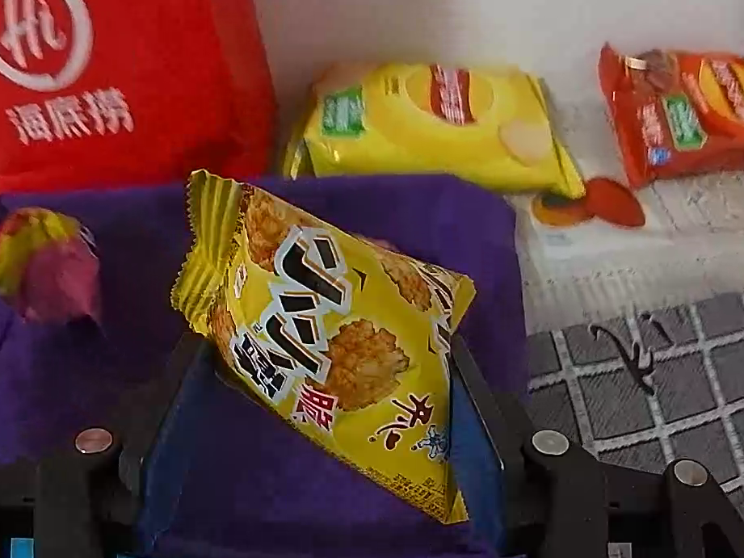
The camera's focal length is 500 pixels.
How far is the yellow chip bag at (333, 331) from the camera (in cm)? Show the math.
Actual span ≈ 4.4 cm
Endpoints: (294, 426), (372, 242)
Apparent span = √((372 − 294)² + (426 − 242)²) = 200 px
Depth = focal length × actual span / apparent span = 500 × 4.4 / 200 = 11.0 cm
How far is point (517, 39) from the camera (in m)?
0.348
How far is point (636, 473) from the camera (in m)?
0.067
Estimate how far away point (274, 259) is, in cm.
10.4
